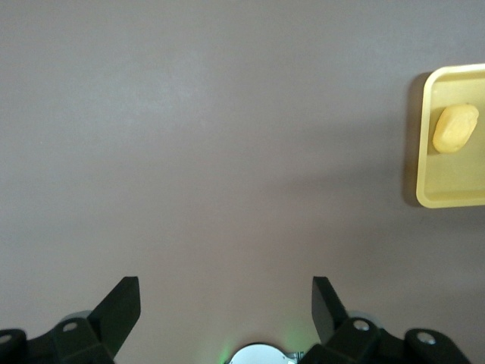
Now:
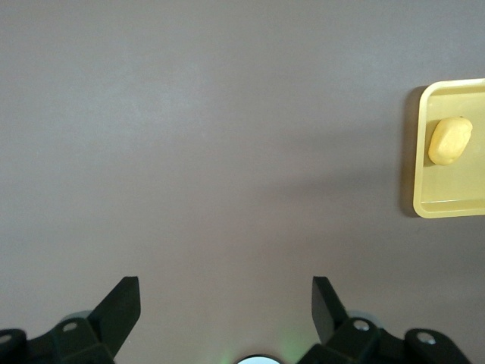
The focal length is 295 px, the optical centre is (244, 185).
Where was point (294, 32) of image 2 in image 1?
[295, 17]
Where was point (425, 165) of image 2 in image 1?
[429, 154]
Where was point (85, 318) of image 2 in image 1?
on the gripper
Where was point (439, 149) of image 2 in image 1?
[444, 137]
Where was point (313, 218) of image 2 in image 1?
[314, 208]
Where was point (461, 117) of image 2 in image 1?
[467, 104]
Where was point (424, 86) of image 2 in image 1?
[429, 72]
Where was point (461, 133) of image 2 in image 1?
[466, 120]
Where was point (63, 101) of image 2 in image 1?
[64, 90]
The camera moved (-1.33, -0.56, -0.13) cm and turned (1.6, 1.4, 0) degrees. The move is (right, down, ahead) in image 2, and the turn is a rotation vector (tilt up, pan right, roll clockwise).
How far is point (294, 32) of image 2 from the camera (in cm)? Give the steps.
Same point in image 1: (295, 17)
Lens distortion: small
Corrected for the turn = (295, 17) rotated by (-1.6, -1.4, 0) degrees = (287, 28)
Parallax in x = 287 - 294 = -7 px, too small to triangulate
Depth ≈ 52.6 cm
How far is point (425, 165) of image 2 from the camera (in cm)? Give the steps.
Same point in image 1: (429, 154)
Lens distortion: small
Corrected for the turn = (429, 154) rotated by (-1.6, -1.4, 0) degrees = (419, 163)
Parallax in x = 419 - 425 = -6 px, too small to triangulate
Depth ≈ 57.5 cm
